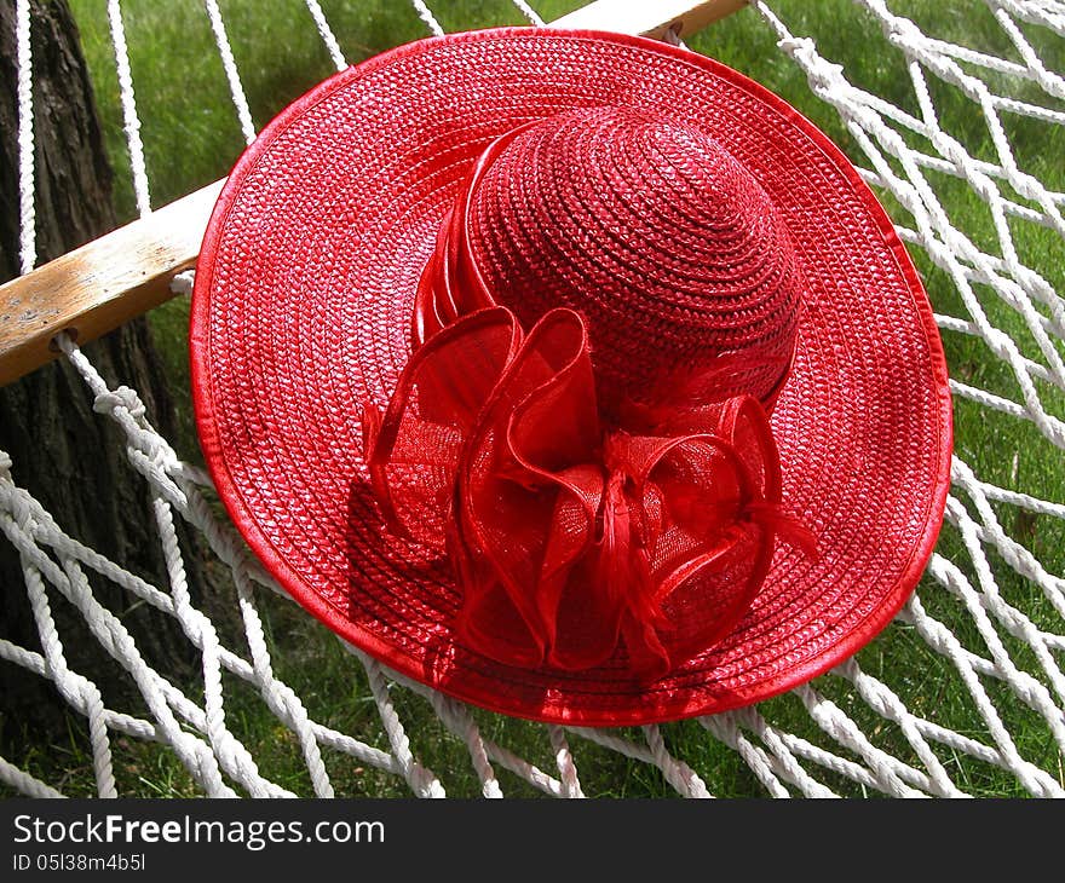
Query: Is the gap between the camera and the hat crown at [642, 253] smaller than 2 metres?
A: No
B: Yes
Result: B
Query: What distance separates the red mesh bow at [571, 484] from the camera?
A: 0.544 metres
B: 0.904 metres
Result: B
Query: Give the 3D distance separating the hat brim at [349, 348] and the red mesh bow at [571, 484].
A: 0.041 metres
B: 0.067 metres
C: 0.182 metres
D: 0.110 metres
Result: C
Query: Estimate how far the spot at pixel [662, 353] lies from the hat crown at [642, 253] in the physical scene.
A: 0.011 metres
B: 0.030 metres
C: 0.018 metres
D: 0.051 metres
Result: D
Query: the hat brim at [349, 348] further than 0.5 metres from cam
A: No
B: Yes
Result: B
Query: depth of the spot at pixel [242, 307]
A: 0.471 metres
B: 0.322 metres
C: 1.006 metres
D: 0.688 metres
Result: C
